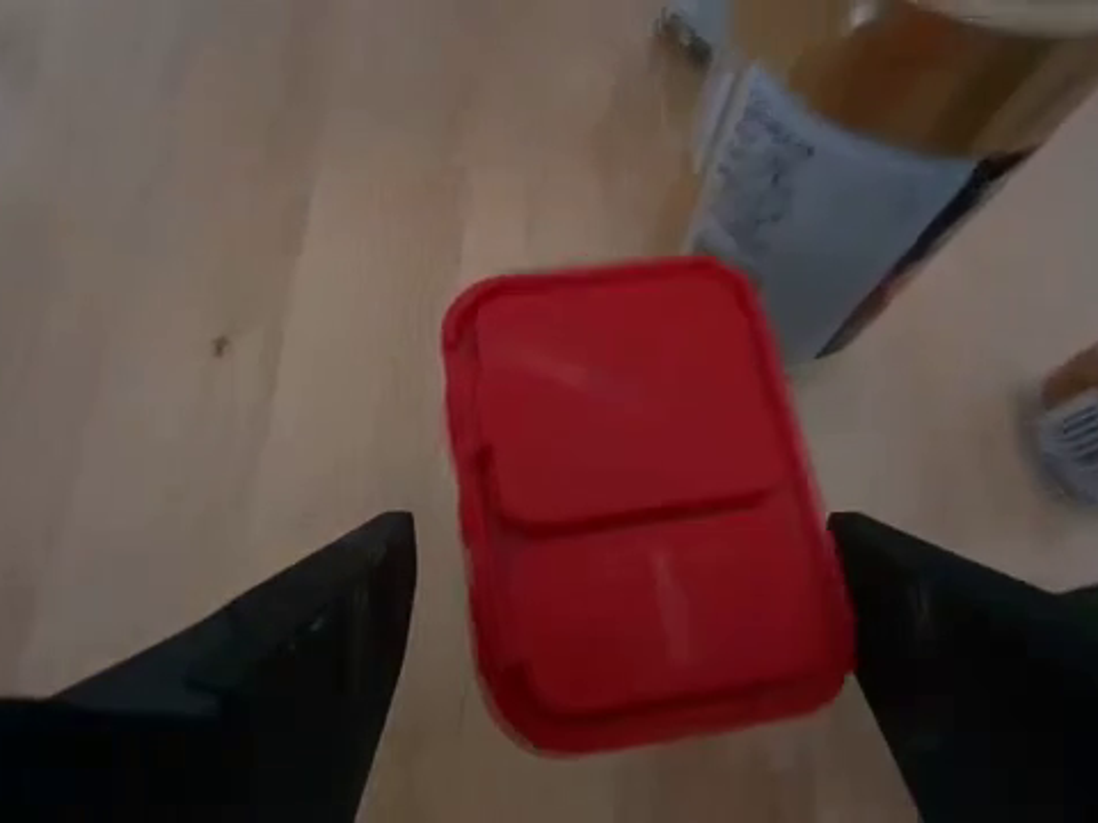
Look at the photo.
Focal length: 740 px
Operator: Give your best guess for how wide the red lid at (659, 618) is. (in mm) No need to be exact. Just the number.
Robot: 45
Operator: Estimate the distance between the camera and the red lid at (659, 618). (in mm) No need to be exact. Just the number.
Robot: 90
